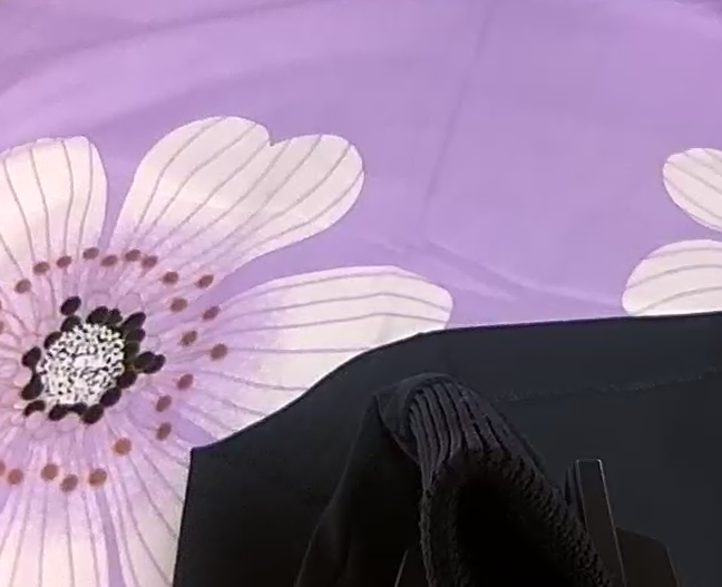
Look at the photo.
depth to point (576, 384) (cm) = 21
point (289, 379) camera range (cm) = 22
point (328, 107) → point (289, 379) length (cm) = 13
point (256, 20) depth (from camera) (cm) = 32
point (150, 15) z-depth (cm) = 32
